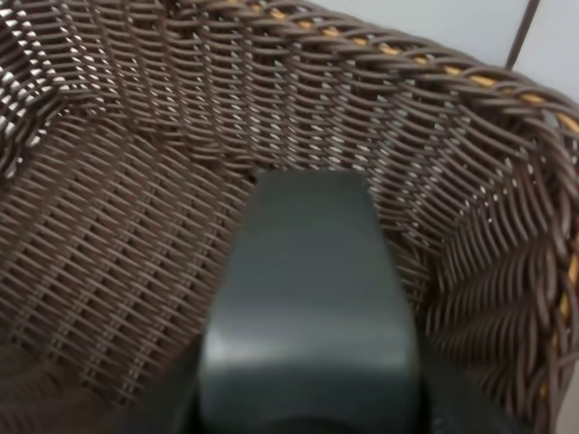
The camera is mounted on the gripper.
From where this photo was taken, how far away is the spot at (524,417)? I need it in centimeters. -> 10.6 cm
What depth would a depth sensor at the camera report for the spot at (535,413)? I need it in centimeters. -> 10.2 cm
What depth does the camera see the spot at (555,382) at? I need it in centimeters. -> 9.5 cm
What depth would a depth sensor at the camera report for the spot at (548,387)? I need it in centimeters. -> 9.8 cm
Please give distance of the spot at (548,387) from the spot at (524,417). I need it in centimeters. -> 1.2 cm
